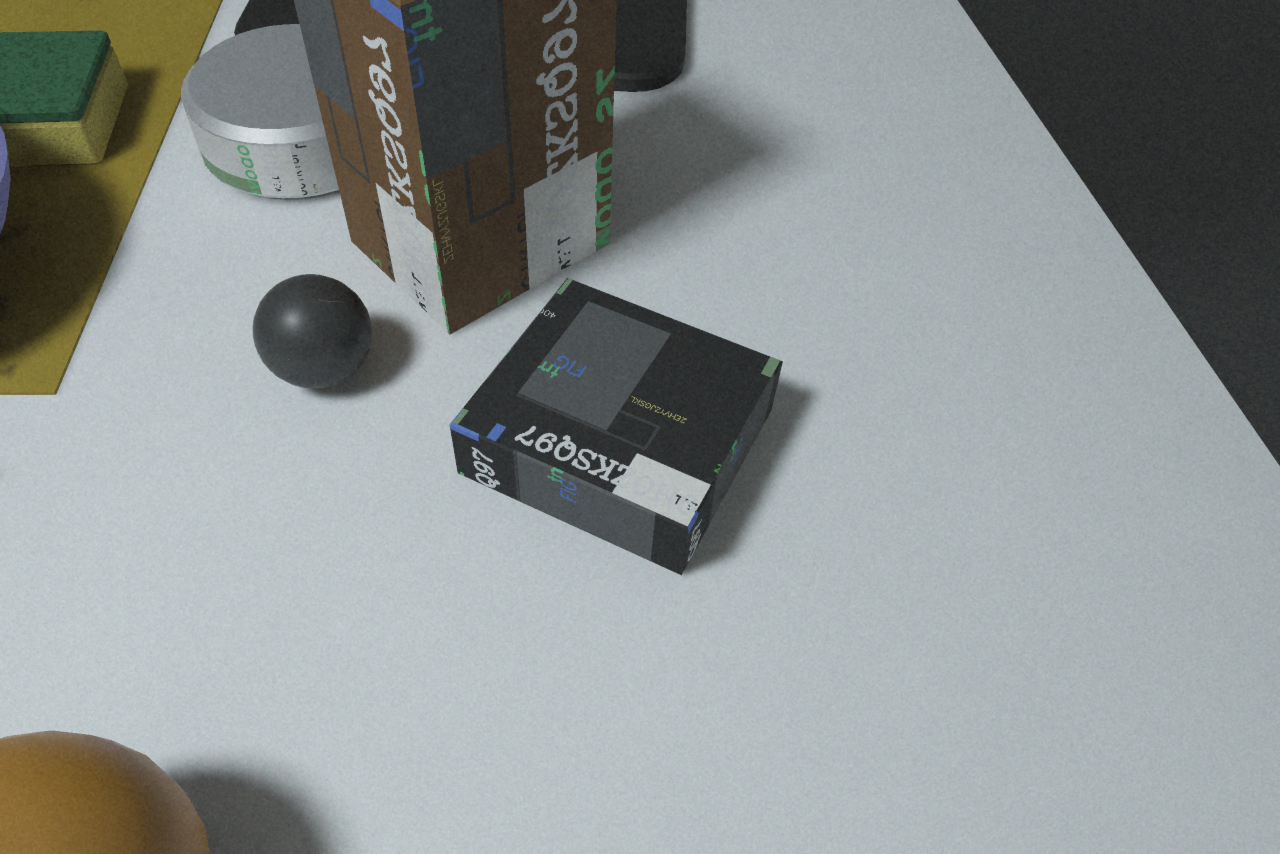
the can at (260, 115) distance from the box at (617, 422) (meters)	0.206
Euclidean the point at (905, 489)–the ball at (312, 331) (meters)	0.207
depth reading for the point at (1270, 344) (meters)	1.530
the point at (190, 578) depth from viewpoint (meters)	0.311
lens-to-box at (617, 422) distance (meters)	0.321
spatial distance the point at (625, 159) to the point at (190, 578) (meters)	0.255
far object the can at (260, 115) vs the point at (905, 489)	can at (260, 115)
